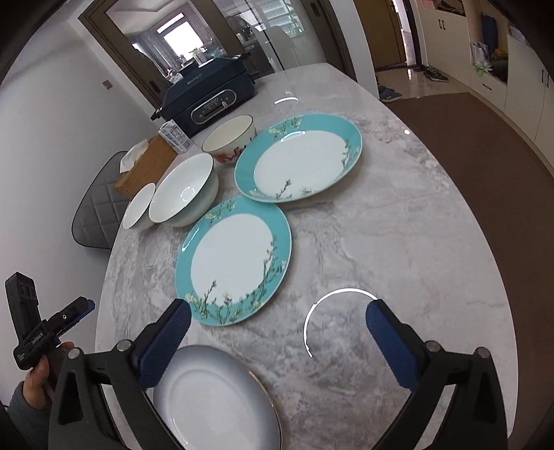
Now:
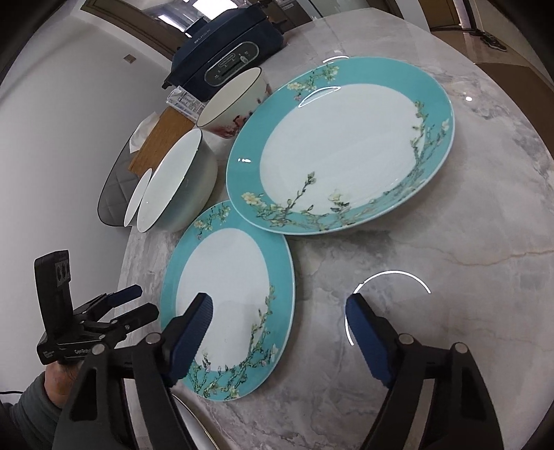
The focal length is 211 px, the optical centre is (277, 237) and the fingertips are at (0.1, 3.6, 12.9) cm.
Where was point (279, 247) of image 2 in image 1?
[275, 214]
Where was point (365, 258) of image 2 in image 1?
[322, 214]
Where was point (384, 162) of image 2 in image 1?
[328, 171]
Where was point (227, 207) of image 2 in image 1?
[234, 202]
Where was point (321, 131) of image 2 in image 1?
[292, 157]
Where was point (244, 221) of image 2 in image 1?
[248, 207]
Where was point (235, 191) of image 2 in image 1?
[244, 189]
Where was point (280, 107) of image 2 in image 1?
[265, 143]
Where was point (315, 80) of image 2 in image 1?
[286, 127]
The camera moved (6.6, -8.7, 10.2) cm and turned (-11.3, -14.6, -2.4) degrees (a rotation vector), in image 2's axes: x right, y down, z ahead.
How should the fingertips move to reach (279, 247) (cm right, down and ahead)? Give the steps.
Match in image 1: (275, 214)
Lens distortion: small
With the camera's turn undone = (275, 214) rotated by (11.3, 14.6, 2.4) degrees = (333, 170)
Disparity in y = 170 − 247 = -77 px
Pixels from centre = 170 − 237 = -67 px
Depth = (focal length × move down − pixels from centre × move ahead) ÷ disparity = (211 × (-8.7) − (-67) × 10.2) ÷ (-77) = (-1835.7 − (-683.4)) ÷ (-77) = -1152.3 ÷ (-77) = 15.0 cm
Right of the camera = (x − centre x) × depth ÷ focal length = (279 − 277) × 15.0 ÷ 211 = 0.1 cm
Down from the camera = (y − centre y) × depth ÷ focal length = (247 − 237) × 15.0 ÷ 211 = 0.7 cm
Offset = (right, down, depth) − fingertips = (0.1, 0.7, 15.0) − (0.1, 3.6, 12.9) = (0.0, -2.9, 2.1) cm
If I closed now, would that point be between the fingertips? no
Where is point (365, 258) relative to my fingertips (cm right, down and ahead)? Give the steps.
Match in image 1: (322, 214)
Lens distortion: small
With the camera's turn undone = (322, 214) rotated by (11.3, 14.6, 2.4) degrees = (389, 169)
Disparity in y = 169 − 258 = -89 px
Pixels from centre = 169 − 237 = -68 px
Depth = (focal length × move down − pixels from centre × move ahead) ÷ disparity = (211 × (-8.7) − (-68) × 10.2) ÷ (-89) = (-1835.7 − (-693.6)) ÷ (-89) = -1142.1 ÷ (-89) = 12.8 cm
Right of the camera ≈ 5.7 cm
Down from the camera ≈ 1.3 cm
Offset = (right, down, depth) − fingertips = (5.7, 1.3, 12.8) − (0.1, 3.6, 12.9) = (5.6, -2.3, -0.1) cm
If I closed now, would that point be between the fingertips? no
